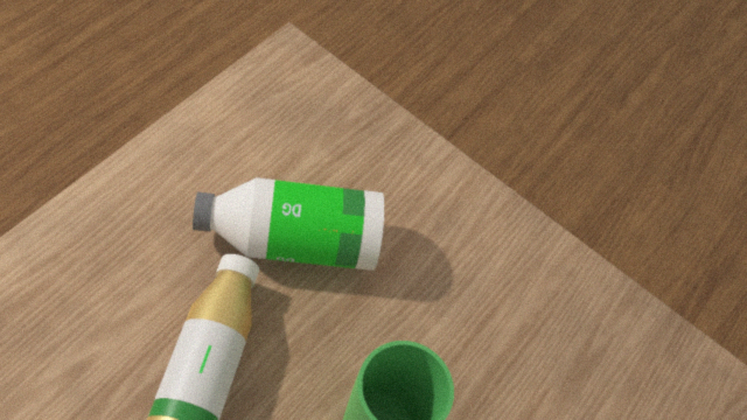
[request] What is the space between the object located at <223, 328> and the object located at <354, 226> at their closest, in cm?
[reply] 0.7
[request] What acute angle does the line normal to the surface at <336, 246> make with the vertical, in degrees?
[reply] 59
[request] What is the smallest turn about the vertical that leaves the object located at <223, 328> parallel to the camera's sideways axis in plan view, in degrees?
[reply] 77
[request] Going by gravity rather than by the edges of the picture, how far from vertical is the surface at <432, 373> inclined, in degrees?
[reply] 1
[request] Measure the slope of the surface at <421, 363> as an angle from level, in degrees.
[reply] 89
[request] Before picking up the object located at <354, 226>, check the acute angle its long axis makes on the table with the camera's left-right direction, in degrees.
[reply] 2
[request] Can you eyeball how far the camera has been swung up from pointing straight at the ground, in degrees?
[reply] 32
